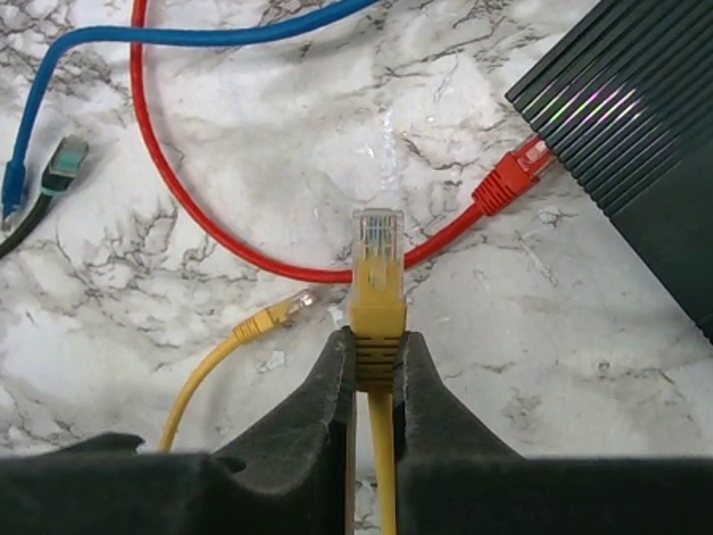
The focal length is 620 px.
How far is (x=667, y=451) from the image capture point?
205 millimetres

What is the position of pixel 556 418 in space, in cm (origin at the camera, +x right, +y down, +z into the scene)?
(7.4, 5.6, 22.4)

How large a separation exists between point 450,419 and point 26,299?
362 mm

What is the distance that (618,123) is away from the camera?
0.174 metres

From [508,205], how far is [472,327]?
0.049 metres

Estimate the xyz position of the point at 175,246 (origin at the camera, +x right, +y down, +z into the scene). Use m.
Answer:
(-0.088, -0.010, 0.314)

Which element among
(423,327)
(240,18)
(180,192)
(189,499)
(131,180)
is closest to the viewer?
(189,499)

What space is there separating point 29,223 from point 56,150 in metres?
0.066

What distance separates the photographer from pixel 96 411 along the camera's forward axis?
36.8cm

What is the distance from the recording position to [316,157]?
26.3cm

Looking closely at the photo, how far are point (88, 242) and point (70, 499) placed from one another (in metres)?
0.341

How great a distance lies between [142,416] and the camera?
34.7cm

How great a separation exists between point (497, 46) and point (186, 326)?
200 millimetres

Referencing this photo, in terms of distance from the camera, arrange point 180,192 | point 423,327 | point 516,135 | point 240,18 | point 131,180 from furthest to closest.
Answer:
1. point 131,180
2. point 180,192
3. point 240,18
4. point 423,327
5. point 516,135

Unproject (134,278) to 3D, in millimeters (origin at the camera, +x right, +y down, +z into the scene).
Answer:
(-115, 6, 334)

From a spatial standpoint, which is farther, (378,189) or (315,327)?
(315,327)

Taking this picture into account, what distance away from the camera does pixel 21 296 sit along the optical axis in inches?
15.30

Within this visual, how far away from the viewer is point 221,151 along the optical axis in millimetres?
290

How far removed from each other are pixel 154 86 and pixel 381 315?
217 millimetres

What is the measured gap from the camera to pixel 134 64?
30.3cm

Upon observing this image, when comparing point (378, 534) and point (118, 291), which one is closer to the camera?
point (378, 534)

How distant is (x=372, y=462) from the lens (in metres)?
0.268

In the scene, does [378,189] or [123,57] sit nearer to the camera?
[378,189]
